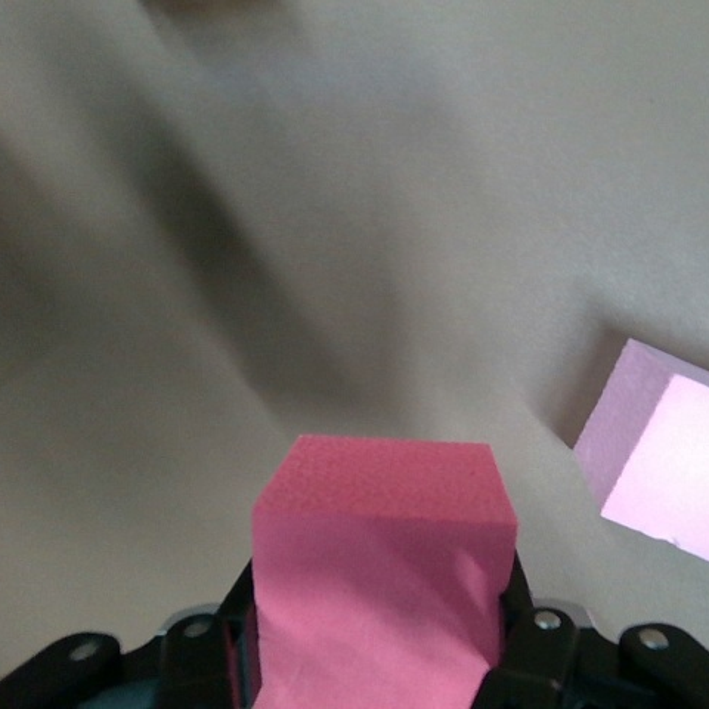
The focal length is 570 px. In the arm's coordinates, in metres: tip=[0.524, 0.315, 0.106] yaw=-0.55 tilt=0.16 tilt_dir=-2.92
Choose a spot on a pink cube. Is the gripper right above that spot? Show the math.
Pink cube: pixel (384, 562)
Spot straight below the gripper: (386, 564)
Gap right in the picture ≈ 0.007 m
Gap up in the picture ≈ 0.025 m
Picture right, in the arm's axes = (cos(yaw), sin(yaw)) = (cos(-0.55), sin(-0.55)) = (0.853, -0.523)
Picture up, in the arm's axes = (-sin(yaw), cos(yaw)) = (0.523, 0.853)
Move = gap right × picture right + gap up × picture up = 0.007 × (0.853, -0.523) + 0.025 × (0.523, 0.853) = (0.019, 0.018) m
Target = tip + move = (0.524, 0.315) + (0.019, 0.018) = (0.543, 0.333) m
Distance to move = √(0.019² + 0.018²) = 0.026 m
Lined up (within 0.02 m)? 0.026 ≥ 0.02, so no
